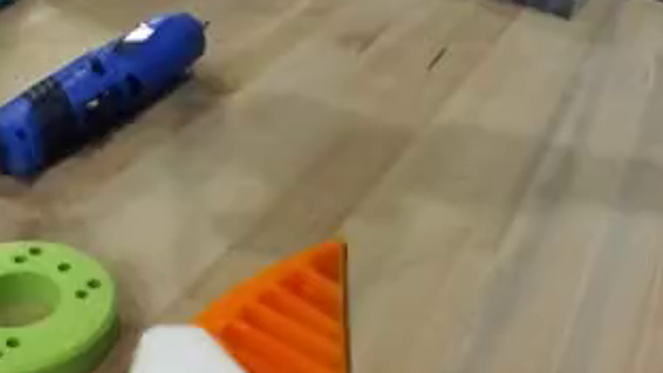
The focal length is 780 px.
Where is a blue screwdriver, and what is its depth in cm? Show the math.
Location: (90, 94)
Edges: (75, 60), (115, 126)
Apparent size = √((115 - 75)² + (126 - 60)²) = 77 px
True size ≈ 4.7 cm
Depth = focal length × true size / apparent size = 780 × 4.7 / 77 = 47.6 cm
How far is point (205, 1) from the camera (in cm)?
70.9
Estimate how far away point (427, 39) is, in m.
0.71
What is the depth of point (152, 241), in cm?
43.3
